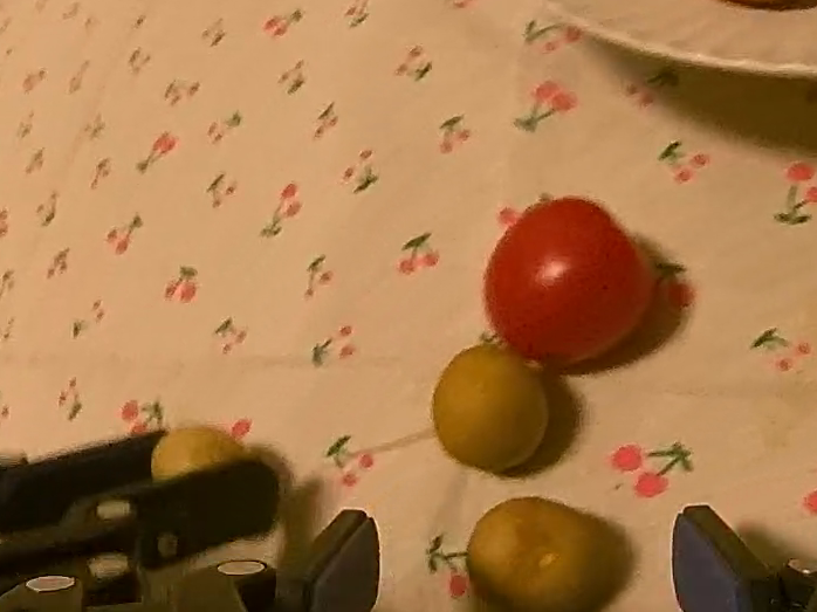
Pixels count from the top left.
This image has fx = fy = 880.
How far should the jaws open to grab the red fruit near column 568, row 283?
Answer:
About 35 mm.
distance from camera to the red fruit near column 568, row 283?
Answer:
I'd estimate 185 mm.
